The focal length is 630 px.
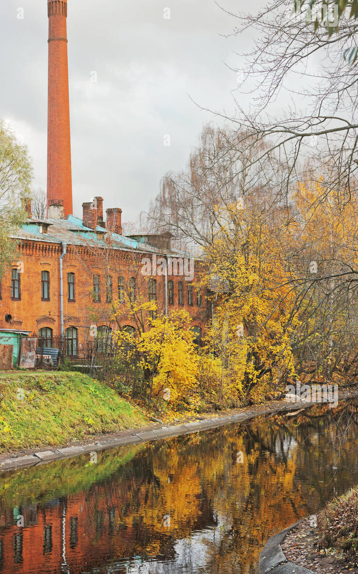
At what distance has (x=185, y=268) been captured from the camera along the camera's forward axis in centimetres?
4856

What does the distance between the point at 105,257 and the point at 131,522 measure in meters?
24.6

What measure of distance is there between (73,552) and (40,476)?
698 cm

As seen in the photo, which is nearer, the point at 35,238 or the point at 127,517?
the point at 127,517

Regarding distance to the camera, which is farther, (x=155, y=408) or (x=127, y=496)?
(x=155, y=408)

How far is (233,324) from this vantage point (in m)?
34.9

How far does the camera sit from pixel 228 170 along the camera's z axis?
8.37 meters

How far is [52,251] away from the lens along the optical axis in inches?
1531

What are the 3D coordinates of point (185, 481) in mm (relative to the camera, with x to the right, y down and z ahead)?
(174, 5319, 17290)

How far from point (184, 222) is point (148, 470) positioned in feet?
68.9

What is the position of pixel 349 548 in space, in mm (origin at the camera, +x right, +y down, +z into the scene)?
(2442, 3755, 9081)

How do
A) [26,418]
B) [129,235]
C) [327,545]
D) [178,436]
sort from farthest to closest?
1. [129,235]
2. [178,436]
3. [26,418]
4. [327,545]

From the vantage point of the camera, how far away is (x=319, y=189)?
1806cm

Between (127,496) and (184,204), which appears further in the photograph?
(184,204)

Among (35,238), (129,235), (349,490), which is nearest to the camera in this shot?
(349,490)

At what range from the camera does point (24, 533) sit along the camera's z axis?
1207 cm

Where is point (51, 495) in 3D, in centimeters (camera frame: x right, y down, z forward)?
(-313, 510, 1538)

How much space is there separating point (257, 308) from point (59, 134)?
25.4 meters

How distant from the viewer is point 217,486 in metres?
16.5

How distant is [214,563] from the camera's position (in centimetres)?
1031

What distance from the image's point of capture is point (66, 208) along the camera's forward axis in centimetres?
4969

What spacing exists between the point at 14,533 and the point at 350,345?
7.27m

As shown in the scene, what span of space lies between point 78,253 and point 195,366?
13.6 m
